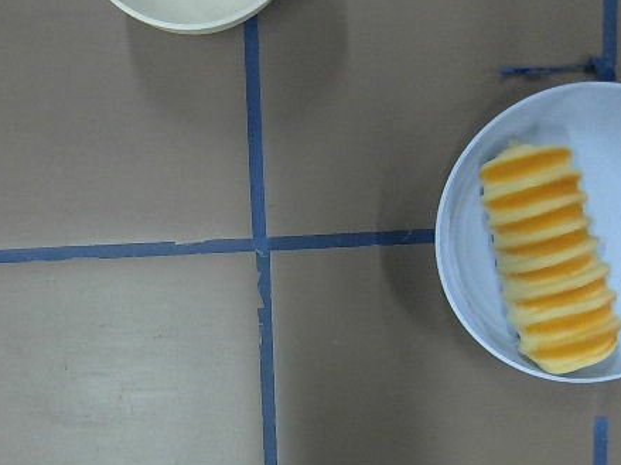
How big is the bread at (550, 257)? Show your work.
Real size ~ 15.3 cm
Edge pixels: (525, 144), (575, 369)
Size in pixels = sqrt((575 - 525)**2 + (369 - 144)**2) = 230 px
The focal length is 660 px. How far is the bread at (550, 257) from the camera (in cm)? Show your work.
Distance from the camera = focal length * real size / size in pixels = 660 * 15.3 / 230 = 43.9 cm
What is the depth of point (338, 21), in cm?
45.7
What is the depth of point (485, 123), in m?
0.460
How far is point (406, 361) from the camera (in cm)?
48.1
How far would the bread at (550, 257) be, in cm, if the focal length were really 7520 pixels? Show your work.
Distance from the camera = focal length * real size / size in pixels = 7520 * 15.3 / 230 = 500.2 cm
